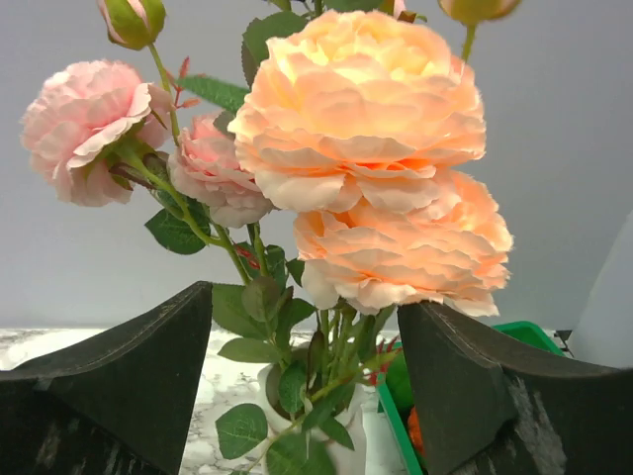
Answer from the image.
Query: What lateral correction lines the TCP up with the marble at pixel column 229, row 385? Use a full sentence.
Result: The sideways correction needed to align the end effector with the marble at pixel column 229, row 385 is 11.5 centimetres left.
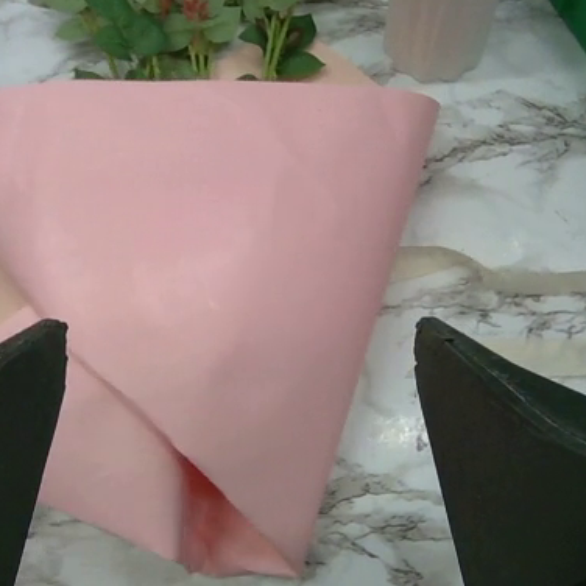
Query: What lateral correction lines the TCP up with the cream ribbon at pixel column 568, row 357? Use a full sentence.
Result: The sideways correction needed to align the end effector with the cream ribbon at pixel column 568, row 357 is 20.0 centimetres right.
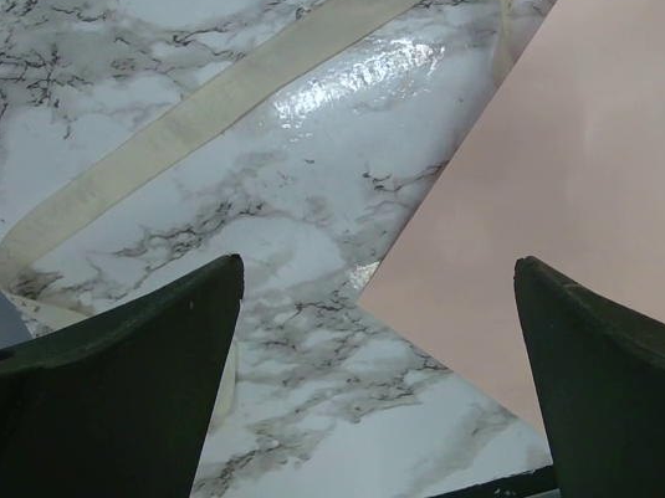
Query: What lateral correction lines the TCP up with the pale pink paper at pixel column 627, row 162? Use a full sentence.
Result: The sideways correction needed to align the end effector with the pale pink paper at pixel column 627, row 162 is 13.2 centimetres right.
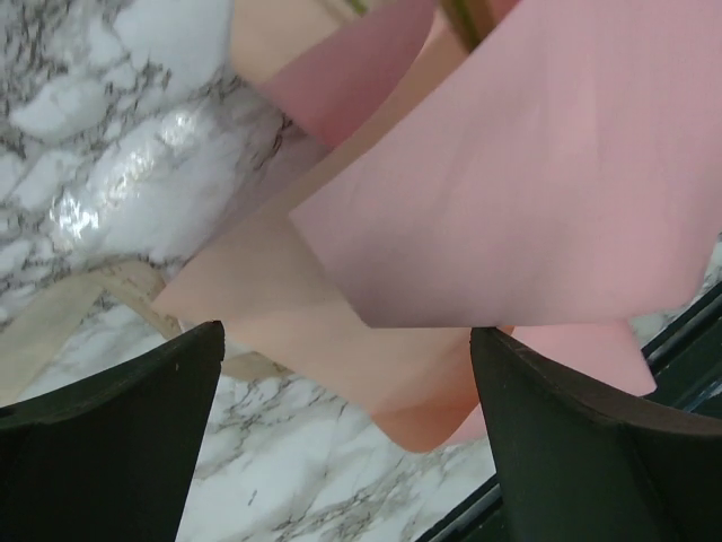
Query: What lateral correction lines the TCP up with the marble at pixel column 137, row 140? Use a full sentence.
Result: The sideways correction needed to align the end effector with the marble at pixel column 137, row 140 is 10.0 centimetres left.
